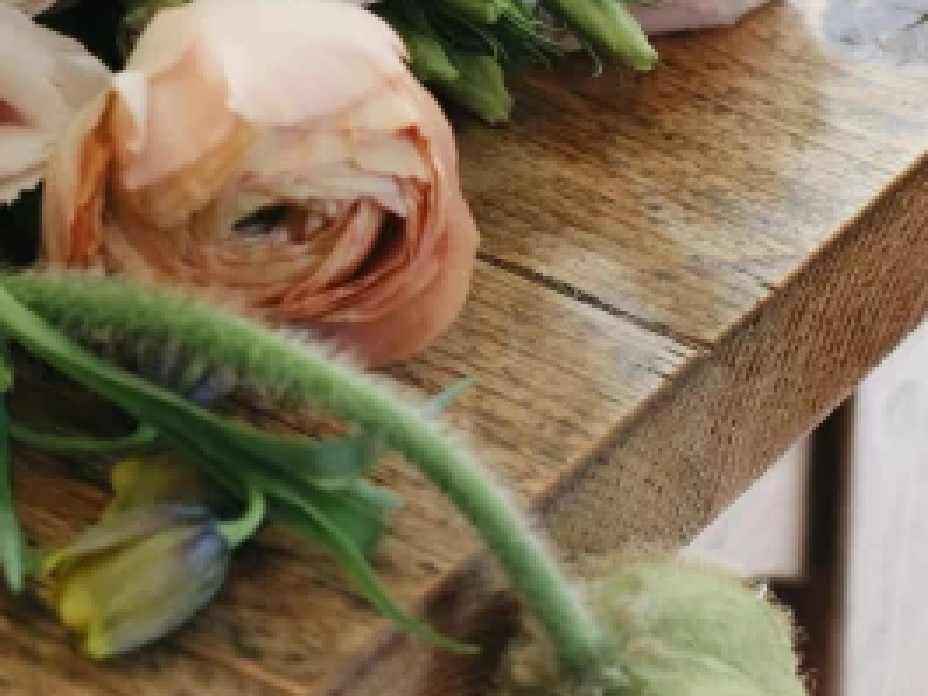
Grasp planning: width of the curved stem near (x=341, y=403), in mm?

5 mm.

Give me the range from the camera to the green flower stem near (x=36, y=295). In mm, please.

400 mm.

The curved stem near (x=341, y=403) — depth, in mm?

381 mm.

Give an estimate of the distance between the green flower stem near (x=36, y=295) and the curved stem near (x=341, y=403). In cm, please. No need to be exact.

4 cm.

